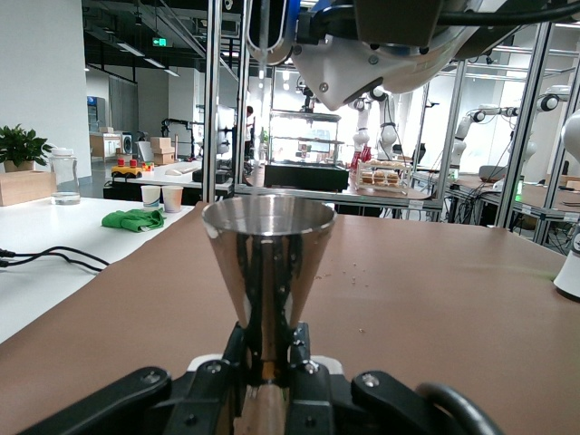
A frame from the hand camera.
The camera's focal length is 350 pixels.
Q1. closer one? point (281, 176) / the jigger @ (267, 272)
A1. The jigger @ (267, 272) sits closer.

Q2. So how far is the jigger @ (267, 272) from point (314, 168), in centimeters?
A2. About 193.2 centimeters apart.

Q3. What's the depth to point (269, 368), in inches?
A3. Looks like 5.3 inches.

